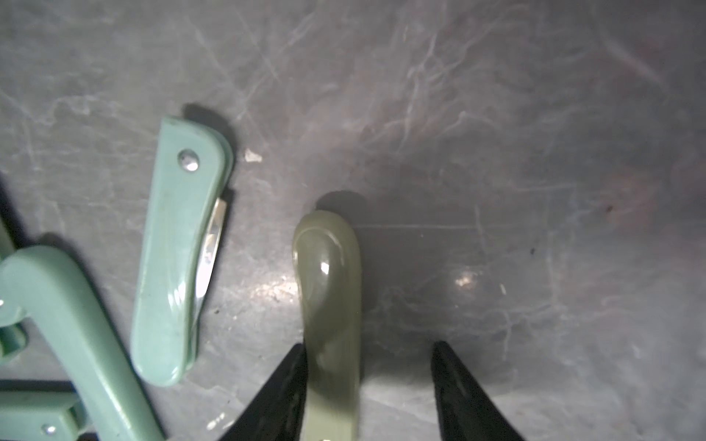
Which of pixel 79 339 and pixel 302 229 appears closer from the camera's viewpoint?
pixel 302 229

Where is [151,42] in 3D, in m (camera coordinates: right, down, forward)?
(-0.070, -0.053, 0.081)

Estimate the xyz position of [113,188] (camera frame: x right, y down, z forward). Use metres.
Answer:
(-0.093, -0.009, 0.092)

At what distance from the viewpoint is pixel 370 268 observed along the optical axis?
3.65 inches

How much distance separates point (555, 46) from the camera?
7.5 cm

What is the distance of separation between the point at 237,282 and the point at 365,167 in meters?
0.07

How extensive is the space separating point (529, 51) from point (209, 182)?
10.9cm

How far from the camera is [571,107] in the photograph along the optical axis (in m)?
0.08

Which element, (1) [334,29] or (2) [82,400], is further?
(2) [82,400]

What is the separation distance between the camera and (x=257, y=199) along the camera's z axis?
0.295 feet

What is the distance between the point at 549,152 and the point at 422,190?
42 mm

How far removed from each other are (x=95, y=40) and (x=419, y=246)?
12.7 centimetres

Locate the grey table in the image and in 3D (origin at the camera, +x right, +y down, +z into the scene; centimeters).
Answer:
(497, 153), at (4.4, -1.9, 8.2)

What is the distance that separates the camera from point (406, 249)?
9.0 cm

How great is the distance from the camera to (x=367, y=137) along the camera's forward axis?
8.3 cm

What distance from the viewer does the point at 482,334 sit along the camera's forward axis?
95 millimetres

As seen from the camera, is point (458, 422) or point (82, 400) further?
point (82, 400)

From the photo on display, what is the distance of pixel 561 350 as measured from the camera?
0.09 metres
